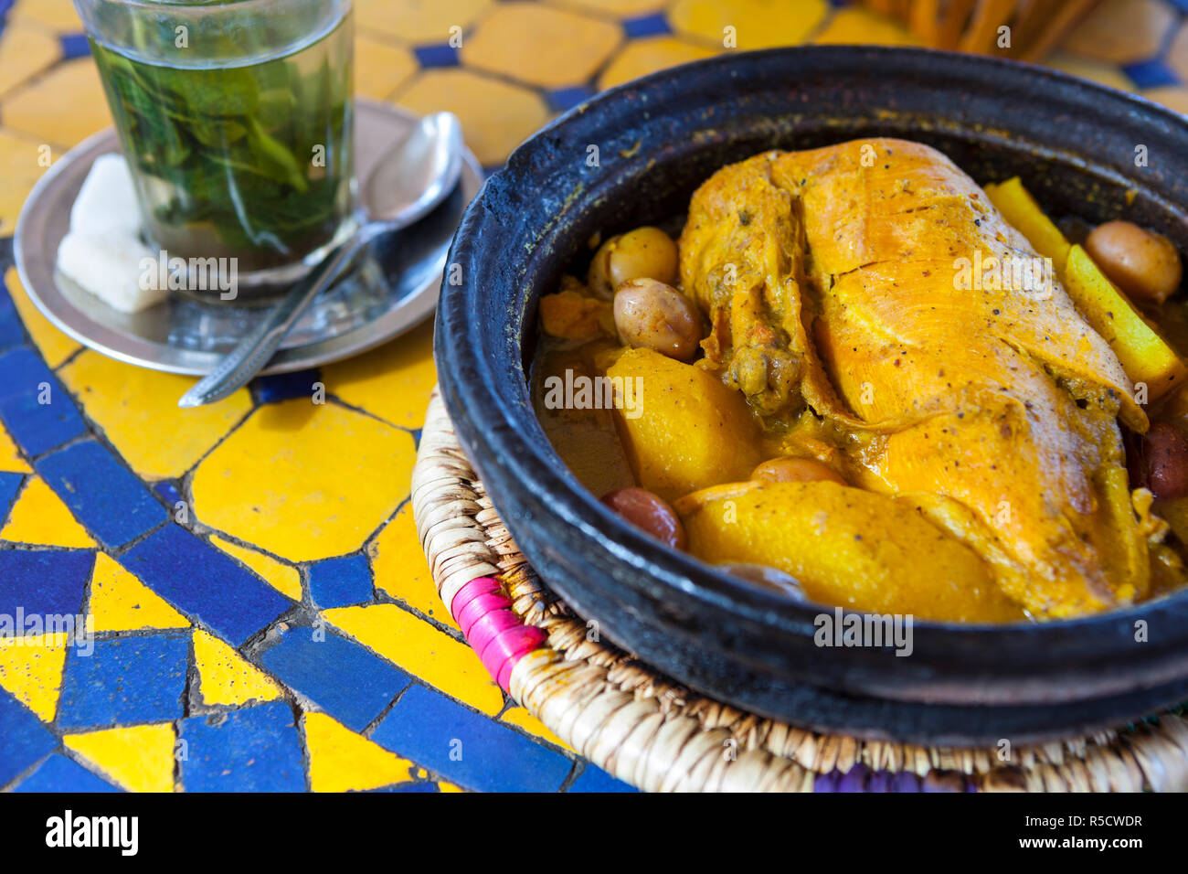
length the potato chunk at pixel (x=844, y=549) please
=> 8.2 centimeters
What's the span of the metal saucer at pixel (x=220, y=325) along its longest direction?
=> 12.9 centimeters
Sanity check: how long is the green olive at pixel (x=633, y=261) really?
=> 2.5 centimeters
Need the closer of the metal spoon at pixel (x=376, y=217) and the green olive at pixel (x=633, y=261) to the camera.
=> the green olive
